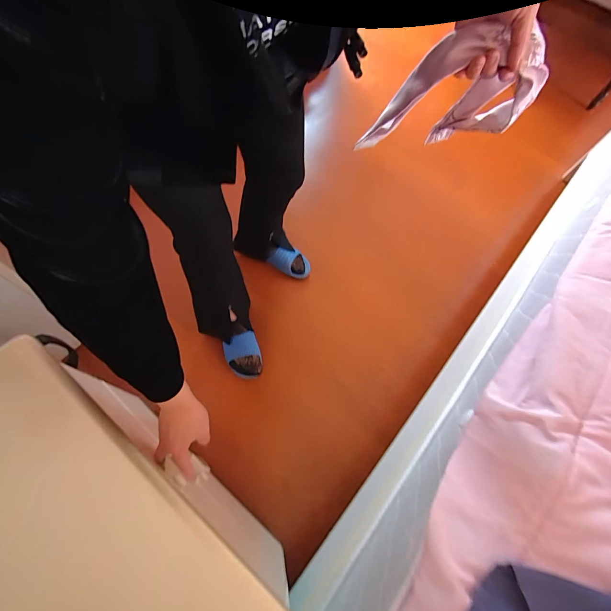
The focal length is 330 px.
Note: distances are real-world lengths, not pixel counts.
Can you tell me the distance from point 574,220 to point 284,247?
81.0 centimetres

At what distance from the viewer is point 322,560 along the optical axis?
638 mm

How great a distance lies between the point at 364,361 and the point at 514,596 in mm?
759

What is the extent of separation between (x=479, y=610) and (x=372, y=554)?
0.23 metres

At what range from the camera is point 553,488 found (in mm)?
411

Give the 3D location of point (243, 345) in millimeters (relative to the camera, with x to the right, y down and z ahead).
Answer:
(-175, 111, 922)

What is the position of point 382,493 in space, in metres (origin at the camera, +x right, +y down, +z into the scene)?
(0.155, 0.380, 0.660)

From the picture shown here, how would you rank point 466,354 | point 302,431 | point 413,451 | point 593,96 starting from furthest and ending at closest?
point 593,96 → point 302,431 → point 466,354 → point 413,451

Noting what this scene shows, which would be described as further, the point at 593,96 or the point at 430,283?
the point at 593,96

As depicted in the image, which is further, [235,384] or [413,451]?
[235,384]

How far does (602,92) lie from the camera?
1606 millimetres

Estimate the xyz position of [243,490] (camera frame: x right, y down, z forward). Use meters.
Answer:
(-0.155, 0.456, 0.810)

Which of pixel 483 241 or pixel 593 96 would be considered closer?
pixel 483 241

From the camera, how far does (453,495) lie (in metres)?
0.43

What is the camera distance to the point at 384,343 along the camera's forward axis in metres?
1.19

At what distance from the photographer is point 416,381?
40.56 inches

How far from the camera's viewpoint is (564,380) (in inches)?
19.01

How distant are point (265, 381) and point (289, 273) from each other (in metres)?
0.35

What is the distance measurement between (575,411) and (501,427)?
3.92 inches

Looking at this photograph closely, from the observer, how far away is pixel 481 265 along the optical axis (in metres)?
1.37

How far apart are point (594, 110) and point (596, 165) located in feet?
3.05

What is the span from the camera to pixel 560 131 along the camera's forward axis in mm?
1707

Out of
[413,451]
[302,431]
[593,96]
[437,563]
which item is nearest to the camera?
[437,563]
